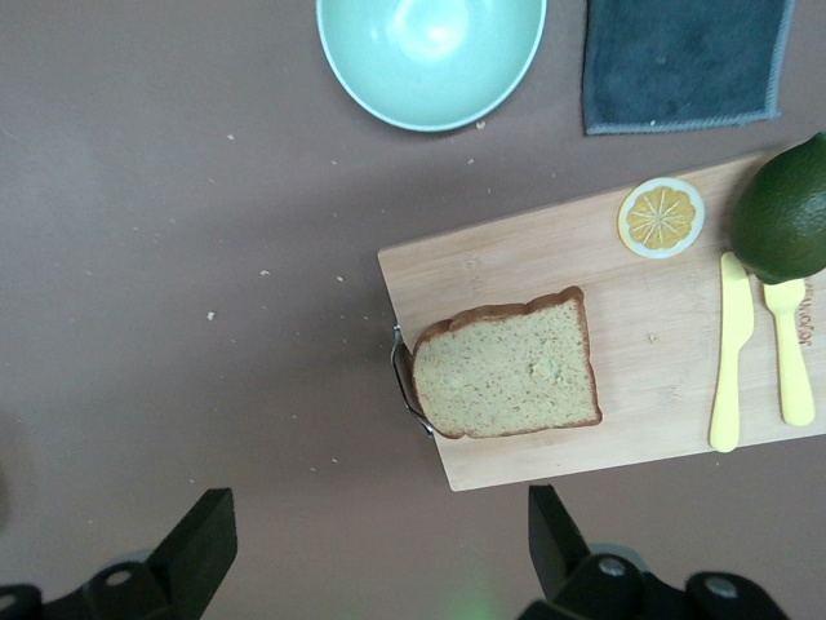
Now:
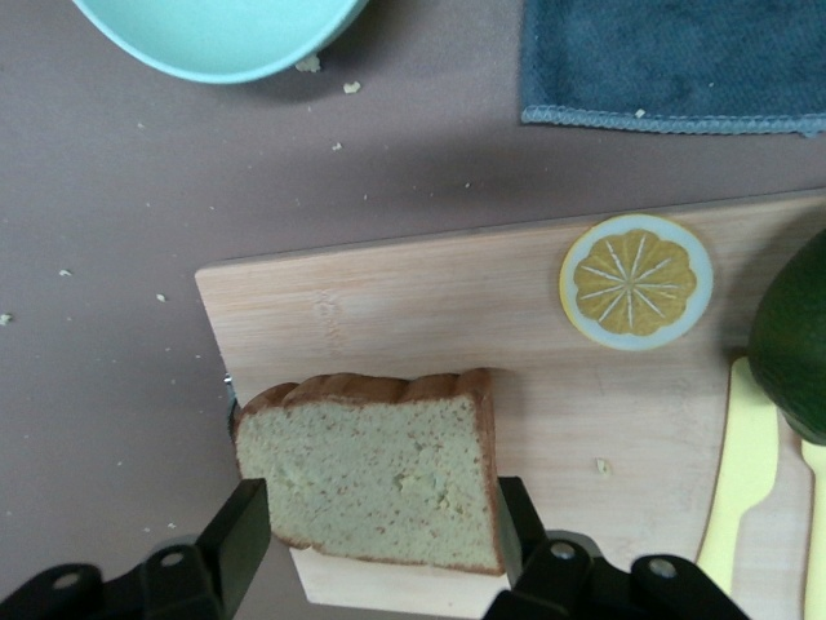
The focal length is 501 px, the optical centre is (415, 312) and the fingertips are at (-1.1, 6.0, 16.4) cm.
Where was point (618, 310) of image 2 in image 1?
[654, 235]
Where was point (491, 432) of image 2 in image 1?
[586, 323]
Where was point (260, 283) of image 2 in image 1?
[425, 253]
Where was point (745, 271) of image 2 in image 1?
[720, 202]
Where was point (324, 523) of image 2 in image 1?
[476, 413]
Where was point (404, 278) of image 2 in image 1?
[523, 235]
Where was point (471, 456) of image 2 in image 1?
[576, 341]
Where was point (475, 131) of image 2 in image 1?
[557, 143]
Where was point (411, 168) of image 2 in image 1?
[518, 169]
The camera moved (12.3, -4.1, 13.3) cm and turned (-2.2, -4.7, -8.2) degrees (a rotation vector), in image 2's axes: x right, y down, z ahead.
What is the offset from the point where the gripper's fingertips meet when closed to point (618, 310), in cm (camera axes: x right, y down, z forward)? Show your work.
In image 1: (654, 235)
Lens distortion: small
Without the rotation = (654, 235) rotated by (2.2, 4.7, 8.2) degrees = (719, 251)
Shift in x = 719 − 618 = 101 px
Pixels from centre = 719 − 415 = 304 px
Depth = (focal length × move right − pixels from centre × move ahead) ÷ shift = (501 × 12.3 − 304 × 13.3) ÷ 101 = (6162.3 − 4043.2) ÷ 101 = 2119.1 ÷ 101 = 21.0 cm
Right of the camera = (x − centre x) × depth ÷ focal length = (618 − 415) × 21.0 ÷ 501 = 8.5 cm
Down from the camera = (y − centre y) × depth ÷ focal length = (310 − 312) × 21.0 ÷ 501 = -0.1 cm
From the fingertips = (right, down, depth) − fingertips = (8.5, -0.1, 21.0) − (-1.1, 6.0, 16.4) = (9.6, -6.1, 4.6) cm
Would the fingertips close on that exact spot? no
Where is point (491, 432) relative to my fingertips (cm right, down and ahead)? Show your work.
In image 1: (586, 323)
Lens distortion: small
Without the rotation = (586, 323) rotated by (2.2, 4.7, 8.2) degrees = (631, 332)
Shift in x = 631 − 491 = 140 px
Pixels from centre = 631 − 415 = 216 px
Depth = (focal length × move right − pixels from centre × move ahead) ÷ shift = (501 × 12.3 − 216 × 13.3) ÷ 140 = (6162.3 − 2872.8) ÷ 140 = 3289.5 ÷ 140 = 23.5 cm
Right of the camera = (x − centre x) × depth ÷ focal length = (491 − 415) × 23.5 ÷ 501 = 3.6 cm
Down from the camera = (y − centre y) × depth ÷ focal length = (432 − 312) × 23.5 ÷ 501 = 5.6 cm
From the fingertips = (right, down, depth) − fingertips = (3.6, 5.6, 23.5) − (-1.1, 6.0, 16.4) = (4.7, -0.4, 7.1) cm
Would the fingertips close on that exact spot? no
